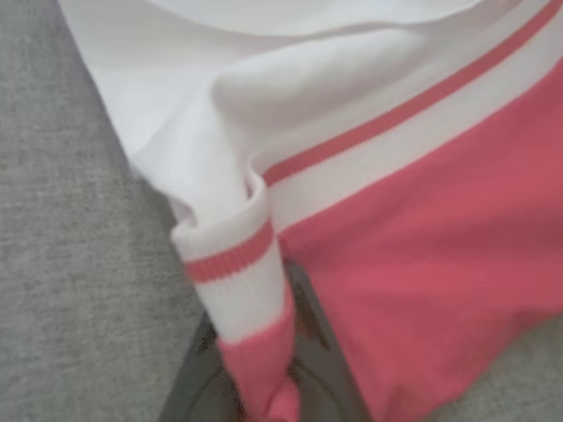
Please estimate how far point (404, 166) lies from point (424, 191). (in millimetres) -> 7
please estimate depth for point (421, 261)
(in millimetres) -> 101
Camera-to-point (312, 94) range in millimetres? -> 101
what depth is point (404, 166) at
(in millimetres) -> 106
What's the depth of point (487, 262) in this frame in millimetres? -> 104
